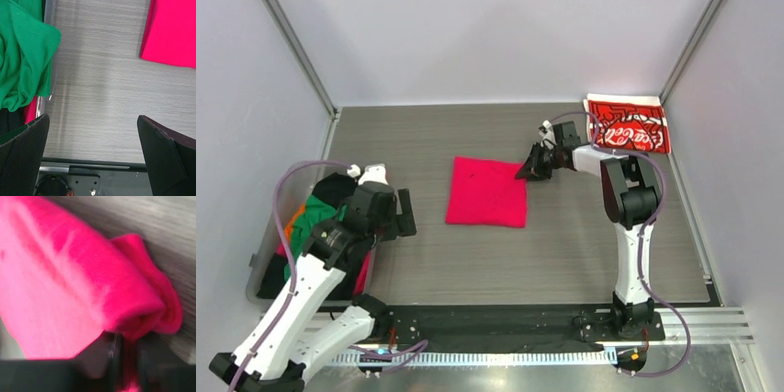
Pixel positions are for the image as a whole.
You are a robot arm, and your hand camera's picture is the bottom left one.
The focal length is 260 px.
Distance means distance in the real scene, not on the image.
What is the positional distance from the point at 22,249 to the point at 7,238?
22 millimetres

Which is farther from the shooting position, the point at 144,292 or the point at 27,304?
the point at 27,304

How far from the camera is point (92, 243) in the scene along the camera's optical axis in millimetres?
135

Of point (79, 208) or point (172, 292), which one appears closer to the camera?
point (172, 292)

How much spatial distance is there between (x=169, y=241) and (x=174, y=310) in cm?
3.2

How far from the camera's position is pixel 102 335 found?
0.111 metres

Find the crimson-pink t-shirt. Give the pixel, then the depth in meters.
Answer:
(48, 285), 0.187 meters

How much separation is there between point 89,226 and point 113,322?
0.065m

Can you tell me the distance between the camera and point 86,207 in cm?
15.7

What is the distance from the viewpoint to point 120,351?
0.347 feet

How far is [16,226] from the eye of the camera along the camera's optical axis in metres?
0.183

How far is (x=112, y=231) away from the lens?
0.475ft

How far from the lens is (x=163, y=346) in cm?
9.5

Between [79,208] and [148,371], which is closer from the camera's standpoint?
[148,371]

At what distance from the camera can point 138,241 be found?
12.6 centimetres

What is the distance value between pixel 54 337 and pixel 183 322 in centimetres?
12.5

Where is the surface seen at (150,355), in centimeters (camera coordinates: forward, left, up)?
(8.7, -1.8, -2.1)

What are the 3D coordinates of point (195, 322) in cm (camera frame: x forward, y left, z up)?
(11.7, -4.5, -1.4)
